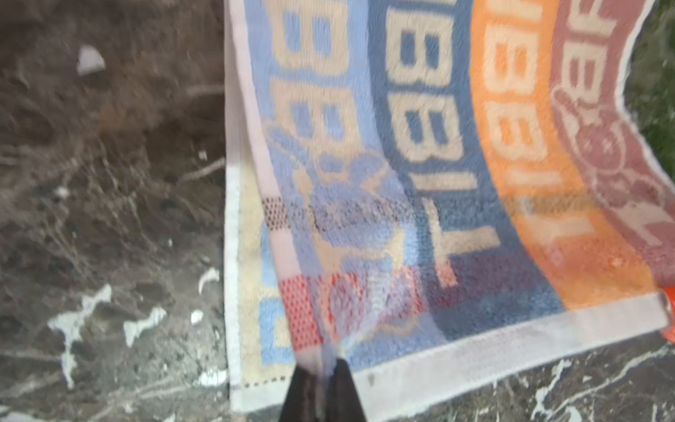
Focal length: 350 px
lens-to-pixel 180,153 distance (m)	0.15
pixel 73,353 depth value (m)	0.16
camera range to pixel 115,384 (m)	0.16
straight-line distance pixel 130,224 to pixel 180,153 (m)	0.04
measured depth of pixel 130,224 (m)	0.15
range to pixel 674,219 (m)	0.20
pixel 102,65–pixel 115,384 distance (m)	0.13
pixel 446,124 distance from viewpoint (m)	0.18
